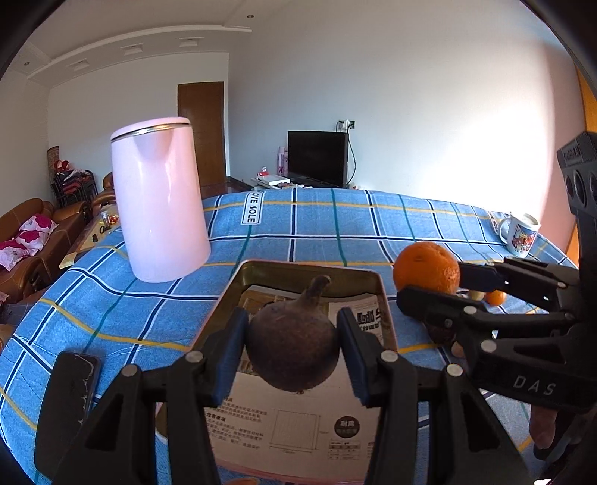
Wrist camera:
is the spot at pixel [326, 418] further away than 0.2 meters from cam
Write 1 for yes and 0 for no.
0
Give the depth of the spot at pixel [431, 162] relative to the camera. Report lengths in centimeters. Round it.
112
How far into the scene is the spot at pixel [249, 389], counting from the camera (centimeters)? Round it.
16
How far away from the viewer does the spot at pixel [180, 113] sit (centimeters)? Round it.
311
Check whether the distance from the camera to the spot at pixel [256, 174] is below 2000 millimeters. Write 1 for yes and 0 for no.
0
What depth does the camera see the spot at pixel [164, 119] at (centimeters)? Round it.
20
